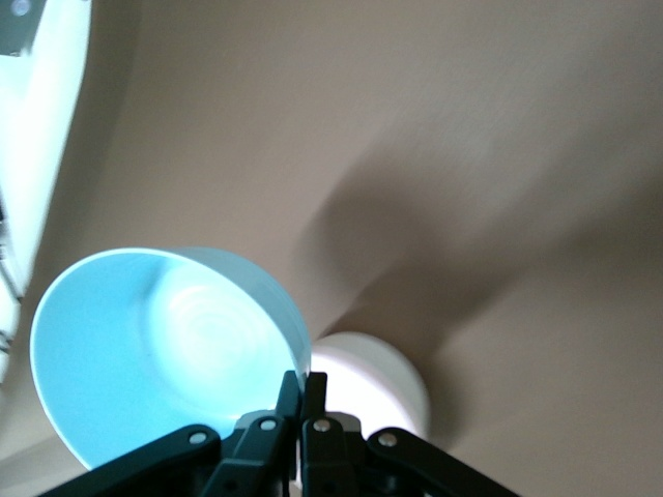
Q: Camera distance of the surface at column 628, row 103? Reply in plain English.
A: The surface at column 628, row 103 has a depth from the camera of 176 mm.
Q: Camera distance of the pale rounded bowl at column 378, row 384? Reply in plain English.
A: The pale rounded bowl at column 378, row 384 has a depth from the camera of 224 mm.
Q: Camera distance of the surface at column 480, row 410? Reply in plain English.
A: The surface at column 480, row 410 has a depth from the camera of 257 mm.
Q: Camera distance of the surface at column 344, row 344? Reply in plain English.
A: The surface at column 344, row 344 has a depth from the camera of 254 mm.
